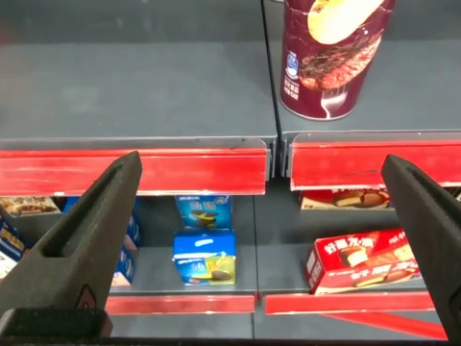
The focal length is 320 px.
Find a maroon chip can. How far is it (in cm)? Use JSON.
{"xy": [334, 53], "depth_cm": 20.4}
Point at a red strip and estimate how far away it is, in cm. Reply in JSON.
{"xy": [176, 171], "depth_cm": 24.6}
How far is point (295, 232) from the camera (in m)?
0.615
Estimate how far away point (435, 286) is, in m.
0.091
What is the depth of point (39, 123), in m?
0.257
